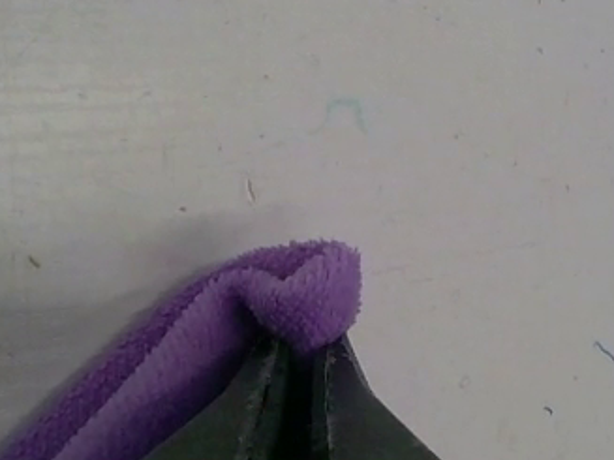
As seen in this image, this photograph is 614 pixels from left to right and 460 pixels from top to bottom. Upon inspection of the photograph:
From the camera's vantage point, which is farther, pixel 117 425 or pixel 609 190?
pixel 609 190

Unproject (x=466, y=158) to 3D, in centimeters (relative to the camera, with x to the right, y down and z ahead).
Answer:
(4.8, -2.1, 21.6)

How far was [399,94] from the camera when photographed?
198mm

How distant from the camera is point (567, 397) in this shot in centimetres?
24.6

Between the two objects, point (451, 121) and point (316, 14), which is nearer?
point (316, 14)

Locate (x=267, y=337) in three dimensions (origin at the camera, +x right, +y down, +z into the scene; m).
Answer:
(-0.007, 0.020, 0.140)

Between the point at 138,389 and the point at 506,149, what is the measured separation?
14.3cm

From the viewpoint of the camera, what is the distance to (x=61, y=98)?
0.138m

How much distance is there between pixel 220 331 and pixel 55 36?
0.063m

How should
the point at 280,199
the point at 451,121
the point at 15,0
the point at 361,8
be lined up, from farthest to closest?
1. the point at 451,121
2. the point at 361,8
3. the point at 280,199
4. the point at 15,0

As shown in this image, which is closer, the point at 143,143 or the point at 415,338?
the point at 143,143

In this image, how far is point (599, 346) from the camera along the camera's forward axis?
0.859 ft

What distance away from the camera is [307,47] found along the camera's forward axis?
0.178 m

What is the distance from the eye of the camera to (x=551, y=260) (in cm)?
24.3

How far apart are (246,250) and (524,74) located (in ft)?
0.415

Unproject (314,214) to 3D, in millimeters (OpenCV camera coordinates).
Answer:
(2, -4, 177)

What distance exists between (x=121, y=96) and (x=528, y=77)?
0.147 metres

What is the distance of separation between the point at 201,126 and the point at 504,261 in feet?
0.370

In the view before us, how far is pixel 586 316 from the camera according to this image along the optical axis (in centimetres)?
25.7

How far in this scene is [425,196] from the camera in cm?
20.3

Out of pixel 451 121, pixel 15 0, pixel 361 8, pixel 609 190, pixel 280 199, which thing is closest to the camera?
pixel 15 0

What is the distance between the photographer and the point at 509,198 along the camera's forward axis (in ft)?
0.751

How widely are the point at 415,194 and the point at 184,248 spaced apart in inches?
2.90
